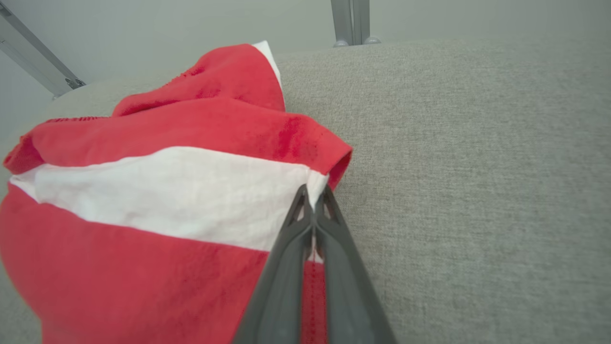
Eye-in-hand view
what is distance between the point at (106, 158) and the point at (560, 315)
(A) 21.6cm
(B) 10.2cm
(C) 4.8cm
Answer: A
How much distance separates the camera from the point at (127, 26)?
(A) 61.3cm
(B) 91.6cm
Answer: A
How far back from the lens is the point at (478, 222)?
(A) 10.9cm
(B) 5.1cm
(C) 1.1cm
(D) 2.4cm
Answer: A
Determine whether the point at (106, 158) or the point at (389, 295) is closer to the camera.
(A) the point at (106, 158)
(B) the point at (389, 295)
Answer: B
I'm trying to figure out if the point at (206, 115) or the point at (77, 107) is closer to the camera. Which?
(A) the point at (77, 107)
(B) the point at (206, 115)
Answer: B
